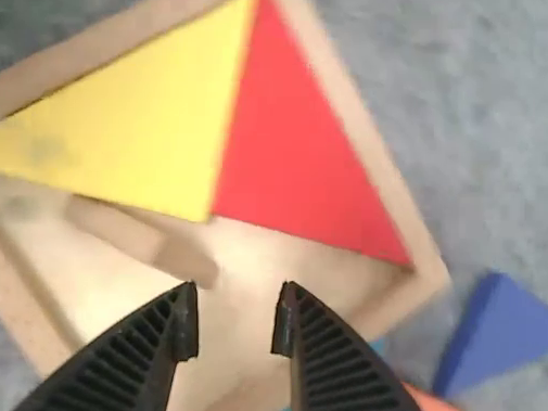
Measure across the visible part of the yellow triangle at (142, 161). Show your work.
True span ≈ 4.3 cm
Endpoints: (96, 72), (170, 214)
Span in the image = √((170 − 96)² + (214 − 72)²) = 160 px
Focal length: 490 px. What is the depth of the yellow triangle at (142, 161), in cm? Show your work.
Distance from the camera = focal length × true span ÷ span in the image = 490 × 4.3 ÷ 160 = 13.2 cm
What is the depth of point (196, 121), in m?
0.139
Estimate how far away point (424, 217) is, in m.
0.173
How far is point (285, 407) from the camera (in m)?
0.148
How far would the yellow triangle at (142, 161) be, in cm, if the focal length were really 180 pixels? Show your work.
Distance from the camera = focal length × true span ÷ span in the image = 180 × 4.3 ÷ 160 = 4.8 cm
